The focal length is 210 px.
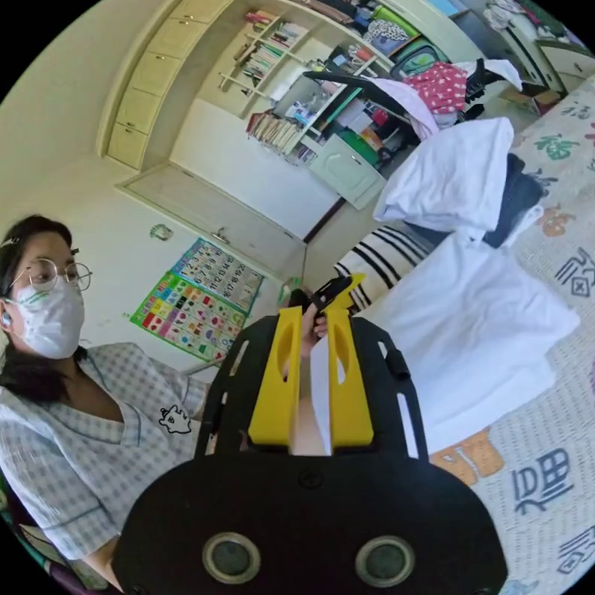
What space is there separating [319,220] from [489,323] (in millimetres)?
2396

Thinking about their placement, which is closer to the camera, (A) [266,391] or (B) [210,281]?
(A) [266,391]

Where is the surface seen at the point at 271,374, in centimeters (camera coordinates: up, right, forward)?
(-2.9, -1.0, 7.7)

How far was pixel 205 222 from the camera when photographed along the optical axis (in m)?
1.83

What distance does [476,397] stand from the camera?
8.0cm

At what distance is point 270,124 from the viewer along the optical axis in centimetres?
131.0

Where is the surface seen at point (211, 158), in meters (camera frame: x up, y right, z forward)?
(1.535, -0.956, 1.972)

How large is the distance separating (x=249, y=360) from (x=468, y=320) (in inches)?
5.06

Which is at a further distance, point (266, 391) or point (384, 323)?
point (384, 323)

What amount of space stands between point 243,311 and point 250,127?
1.47 m

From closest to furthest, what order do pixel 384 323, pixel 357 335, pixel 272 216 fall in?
1. pixel 357 335
2. pixel 384 323
3. pixel 272 216

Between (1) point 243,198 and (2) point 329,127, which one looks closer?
(2) point 329,127

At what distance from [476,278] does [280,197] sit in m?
2.37

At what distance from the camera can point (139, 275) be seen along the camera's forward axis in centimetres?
121.4

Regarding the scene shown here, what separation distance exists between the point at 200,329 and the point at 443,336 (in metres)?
1.37

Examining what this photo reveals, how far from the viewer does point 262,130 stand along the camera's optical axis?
53.11 inches

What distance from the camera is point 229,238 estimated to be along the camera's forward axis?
1892mm

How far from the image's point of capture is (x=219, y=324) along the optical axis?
53.73 inches

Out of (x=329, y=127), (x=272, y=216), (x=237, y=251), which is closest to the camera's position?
(x=329, y=127)

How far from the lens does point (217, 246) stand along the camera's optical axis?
5.669 feet

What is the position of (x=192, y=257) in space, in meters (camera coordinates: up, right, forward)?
(0.317, -0.811, 1.527)

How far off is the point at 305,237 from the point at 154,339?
6.482 feet

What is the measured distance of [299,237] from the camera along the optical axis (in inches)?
100.17
